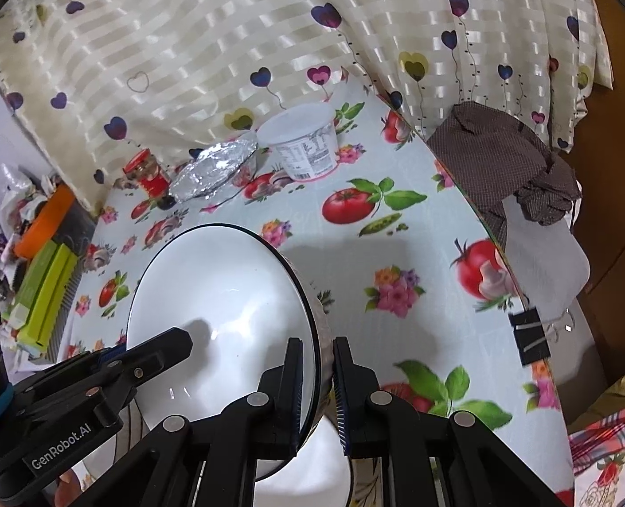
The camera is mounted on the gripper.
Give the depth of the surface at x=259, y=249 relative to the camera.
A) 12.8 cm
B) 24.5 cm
A
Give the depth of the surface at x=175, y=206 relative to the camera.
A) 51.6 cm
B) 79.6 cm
A
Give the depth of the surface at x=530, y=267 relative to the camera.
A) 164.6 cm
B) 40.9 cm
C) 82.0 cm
B
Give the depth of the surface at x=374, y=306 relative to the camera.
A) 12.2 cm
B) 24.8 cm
B
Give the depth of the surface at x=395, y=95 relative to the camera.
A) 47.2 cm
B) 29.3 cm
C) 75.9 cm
A
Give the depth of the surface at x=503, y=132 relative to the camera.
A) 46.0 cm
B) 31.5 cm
A
